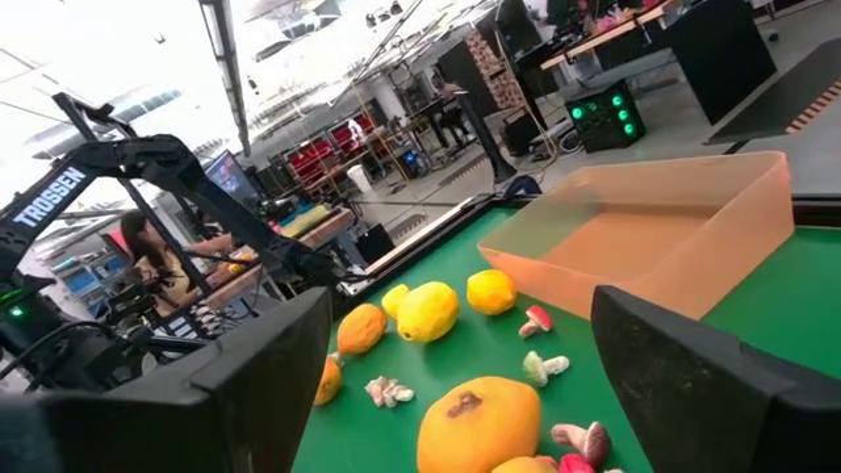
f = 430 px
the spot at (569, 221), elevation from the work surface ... 1.6 centimetres
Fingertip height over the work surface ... 19.9 centimetres
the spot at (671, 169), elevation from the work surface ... 5.9 centimetres
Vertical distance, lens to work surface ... 24.8 centimetres
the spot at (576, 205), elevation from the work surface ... 2.8 centimetres
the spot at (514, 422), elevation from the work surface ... 4.7 centimetres
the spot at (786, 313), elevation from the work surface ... 0.0 centimetres
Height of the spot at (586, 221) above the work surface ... 0.0 centimetres
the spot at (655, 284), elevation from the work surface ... 5.9 centimetres
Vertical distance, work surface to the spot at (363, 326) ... 3.2 centimetres
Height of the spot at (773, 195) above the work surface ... 4.8 centimetres
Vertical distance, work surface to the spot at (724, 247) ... 4.1 centimetres
